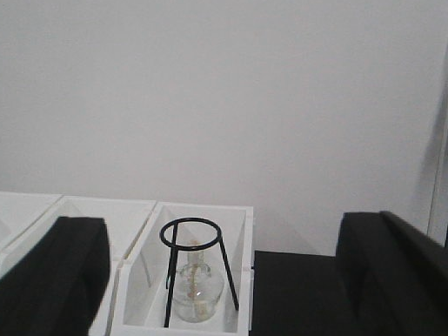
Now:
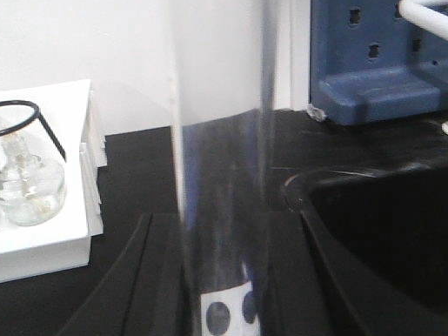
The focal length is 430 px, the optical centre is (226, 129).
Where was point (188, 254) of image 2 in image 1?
out of view
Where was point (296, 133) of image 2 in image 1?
hidden
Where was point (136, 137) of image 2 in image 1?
[275, 258]
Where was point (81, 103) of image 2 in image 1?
[247, 229]
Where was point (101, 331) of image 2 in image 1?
on the gripper
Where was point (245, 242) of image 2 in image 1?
out of view
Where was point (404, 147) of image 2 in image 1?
out of view
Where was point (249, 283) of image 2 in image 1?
out of view
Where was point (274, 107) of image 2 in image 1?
hidden
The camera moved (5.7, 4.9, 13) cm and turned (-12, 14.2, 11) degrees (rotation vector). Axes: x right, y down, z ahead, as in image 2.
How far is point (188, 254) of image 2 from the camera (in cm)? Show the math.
In image 1: out of view, so can't triangulate
Depth by eye ≈ 9.1 cm
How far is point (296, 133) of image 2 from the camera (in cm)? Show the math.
In image 1: hidden, so can't triangulate
Depth by eye ≈ 61.8 cm
